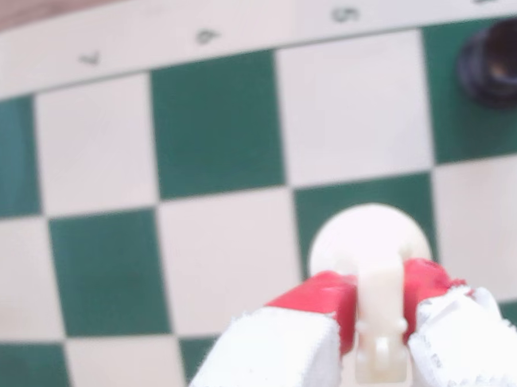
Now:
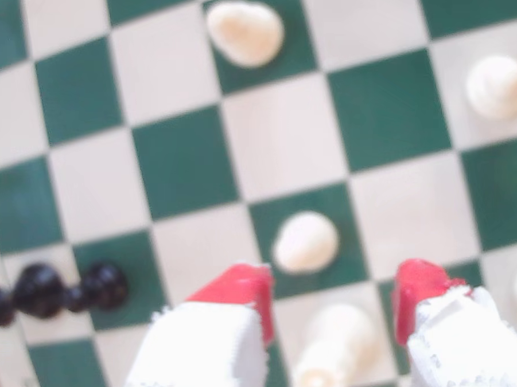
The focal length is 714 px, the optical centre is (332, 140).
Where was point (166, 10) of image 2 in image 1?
out of view
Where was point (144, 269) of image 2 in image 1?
out of view
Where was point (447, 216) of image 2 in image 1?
out of view
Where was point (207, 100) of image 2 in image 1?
out of view
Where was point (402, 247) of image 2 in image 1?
out of view
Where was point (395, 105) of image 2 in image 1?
out of view
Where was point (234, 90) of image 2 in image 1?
out of view
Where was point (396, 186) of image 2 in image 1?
out of view
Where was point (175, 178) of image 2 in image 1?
out of view
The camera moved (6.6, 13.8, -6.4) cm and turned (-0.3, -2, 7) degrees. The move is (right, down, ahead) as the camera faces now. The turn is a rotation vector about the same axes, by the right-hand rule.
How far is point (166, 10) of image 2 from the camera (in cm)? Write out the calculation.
Same point in image 1: out of view, so can't triangulate
Depth by eye ≈ 25.2 cm
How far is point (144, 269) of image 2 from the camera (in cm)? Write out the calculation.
Same point in image 1: out of view, so can't triangulate
Depth by eye ≈ 25.2 cm
